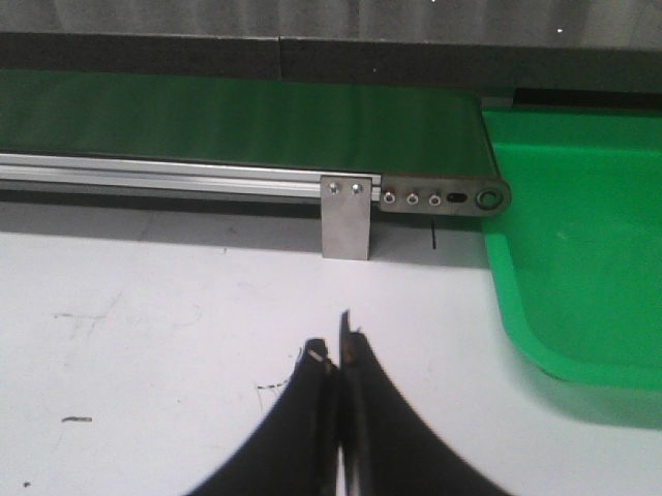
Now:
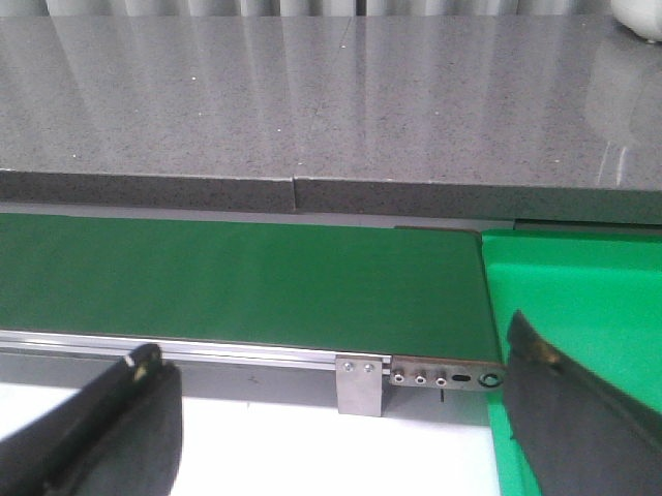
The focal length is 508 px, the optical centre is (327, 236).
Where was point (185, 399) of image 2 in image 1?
[157, 245]
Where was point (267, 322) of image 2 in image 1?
[246, 149]
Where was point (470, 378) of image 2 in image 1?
[466, 197]
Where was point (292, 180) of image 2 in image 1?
[278, 40]
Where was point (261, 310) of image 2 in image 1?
[240, 140]
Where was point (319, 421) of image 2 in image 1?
[301, 262]
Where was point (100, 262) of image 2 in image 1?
[66, 104]
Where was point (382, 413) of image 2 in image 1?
[369, 257]
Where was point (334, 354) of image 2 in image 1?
[319, 175]
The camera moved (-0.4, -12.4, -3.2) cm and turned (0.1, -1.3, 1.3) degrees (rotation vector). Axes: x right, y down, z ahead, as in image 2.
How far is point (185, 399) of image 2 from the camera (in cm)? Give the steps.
Same point in image 1: (157, 245)
Lens distortion: small
Without the rotation = (157, 245) rotated by (-0.1, 1.3, -1.3) degrees = (170, 250)
Disparity in y = 250 − 399 = -149 px
Pixels from centre = 250 − 236 = 14 px
Depth = (focal length × move down − pixels from centre × move ahead) ÷ disparity = (508 × (-12.4) − 14 × (-3.2)) ÷ (-149) = (-6299.2 − (-44.8)) ÷ (-149) = -6254.4 ÷ (-149) = 42.0 cm
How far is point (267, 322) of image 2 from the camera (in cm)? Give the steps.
Same point in image 1: (246, 149)
Lens distortion: small
Without the rotation = (246, 149) rotated by (-0.1, 1.3, -1.3) degrees = (256, 152)
Disparity in y = 152 − 322 = -170 px
Pixels from centre = 152 − 236 = -84 px
Depth = (focal length × move down − pixels from centre × move ahead) ÷ disparity = (508 × (-12.4) − (-84) × (-3.2)) ÷ (-170) = (-6299.2 − 268.8) ÷ (-170) = -6568 ÷ (-170) = 38.6 cm
